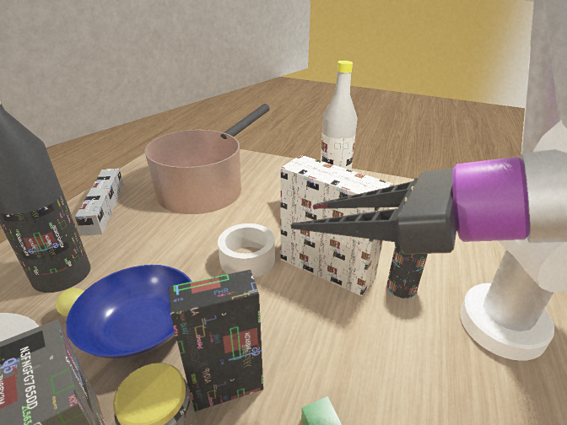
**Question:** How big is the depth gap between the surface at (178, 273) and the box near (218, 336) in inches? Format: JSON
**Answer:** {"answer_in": 8.0}

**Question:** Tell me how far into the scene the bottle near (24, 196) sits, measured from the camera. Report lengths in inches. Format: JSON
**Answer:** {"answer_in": 21.6}

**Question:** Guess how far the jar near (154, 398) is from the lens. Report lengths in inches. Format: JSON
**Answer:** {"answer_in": 15.3}

